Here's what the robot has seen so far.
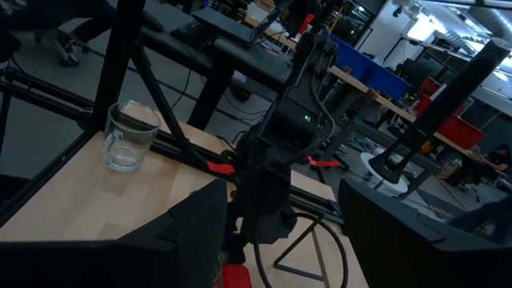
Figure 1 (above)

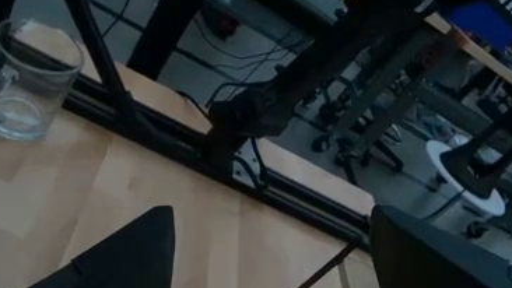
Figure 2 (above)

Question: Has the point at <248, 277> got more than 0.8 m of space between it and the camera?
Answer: No.

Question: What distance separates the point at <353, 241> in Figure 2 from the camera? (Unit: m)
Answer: Around 0.80 m.

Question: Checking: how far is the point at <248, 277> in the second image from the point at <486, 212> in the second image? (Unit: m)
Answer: Around 1.54 m.

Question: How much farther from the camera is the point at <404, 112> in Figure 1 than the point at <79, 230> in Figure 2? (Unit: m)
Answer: 1.89 m.

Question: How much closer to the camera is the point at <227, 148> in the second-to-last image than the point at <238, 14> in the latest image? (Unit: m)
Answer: 1.83 m.

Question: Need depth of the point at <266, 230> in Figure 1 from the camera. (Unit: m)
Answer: Around 0.36 m.

